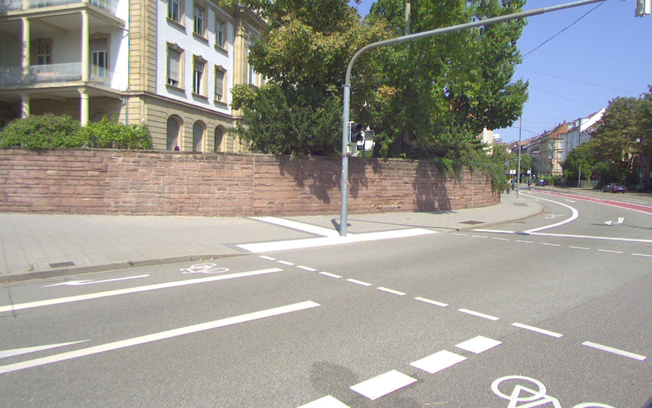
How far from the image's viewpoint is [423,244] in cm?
1074

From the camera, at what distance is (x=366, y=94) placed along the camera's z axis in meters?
16.0

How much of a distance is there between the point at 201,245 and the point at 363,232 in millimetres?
5102

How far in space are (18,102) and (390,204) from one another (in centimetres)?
2697

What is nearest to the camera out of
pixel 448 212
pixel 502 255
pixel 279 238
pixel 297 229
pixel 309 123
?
pixel 502 255

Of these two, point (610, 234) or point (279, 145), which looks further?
point (279, 145)

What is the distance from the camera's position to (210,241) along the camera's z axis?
1019cm

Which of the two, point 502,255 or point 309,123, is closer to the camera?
point 502,255

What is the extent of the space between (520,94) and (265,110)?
2406 centimetres

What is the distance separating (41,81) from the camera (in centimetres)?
2485

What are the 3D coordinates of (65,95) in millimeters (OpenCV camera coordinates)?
(-16911, -6776, 27320)

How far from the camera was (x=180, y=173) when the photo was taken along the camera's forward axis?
15.2m

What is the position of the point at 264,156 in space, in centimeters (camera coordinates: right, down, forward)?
(-234, -172, 1603)

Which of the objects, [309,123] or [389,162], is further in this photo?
[389,162]

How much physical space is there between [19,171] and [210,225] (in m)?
7.12

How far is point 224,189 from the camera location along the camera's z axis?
15.6 metres

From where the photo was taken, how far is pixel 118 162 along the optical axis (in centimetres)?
1471

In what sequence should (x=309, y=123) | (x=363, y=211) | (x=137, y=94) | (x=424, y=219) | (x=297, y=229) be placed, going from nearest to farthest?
(x=297, y=229) → (x=309, y=123) → (x=424, y=219) → (x=363, y=211) → (x=137, y=94)

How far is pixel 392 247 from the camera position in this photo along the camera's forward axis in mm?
10157

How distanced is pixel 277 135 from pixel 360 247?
712 centimetres

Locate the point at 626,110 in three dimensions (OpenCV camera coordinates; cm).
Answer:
(4997, -1483, 6993)

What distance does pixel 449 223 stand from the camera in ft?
50.1

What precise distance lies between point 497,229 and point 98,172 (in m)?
13.7
